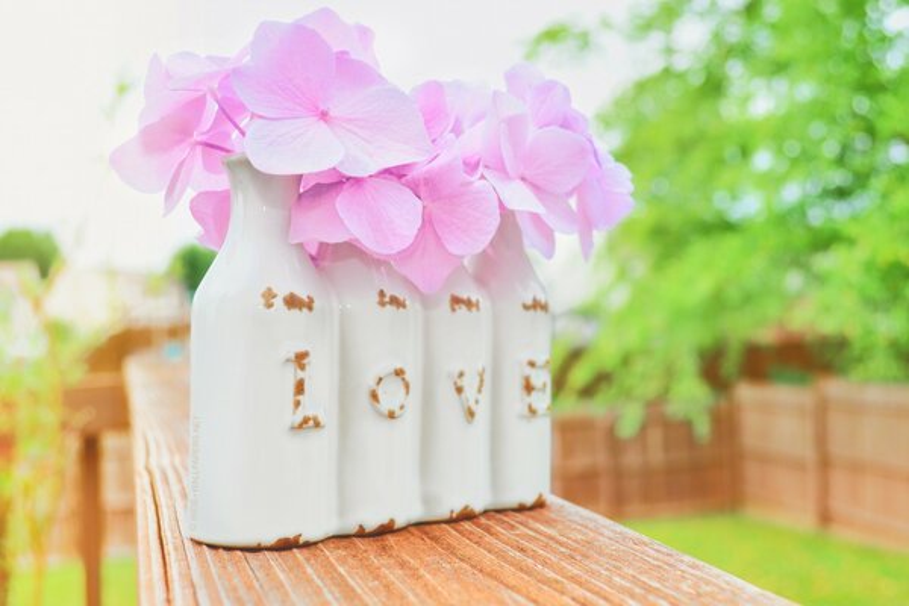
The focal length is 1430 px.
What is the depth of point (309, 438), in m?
0.434
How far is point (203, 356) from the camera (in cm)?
43.5
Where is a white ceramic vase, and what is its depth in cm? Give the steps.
Location: (264, 381)
Edges: (243, 156), (264, 544)
Size in the image = sqrt((264 - 243)^2 + (544 - 156)^2) = 389 px
Physical size: about 11.7 cm
Depth = focal length * physical size / size in the image = 1430 * 11.7 / 389 = 43.0 cm
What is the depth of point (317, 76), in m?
0.429
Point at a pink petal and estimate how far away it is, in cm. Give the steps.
Location: (377, 131)
Edges: (327, 123), (427, 138)
Size in the image = sqrt((427 - 327)^2 + (138 - 123)^2) = 101 px
Physical size: about 3.1 cm
Depth = focal length * physical size / size in the image = 1430 * 3.1 / 101 = 43.9 cm
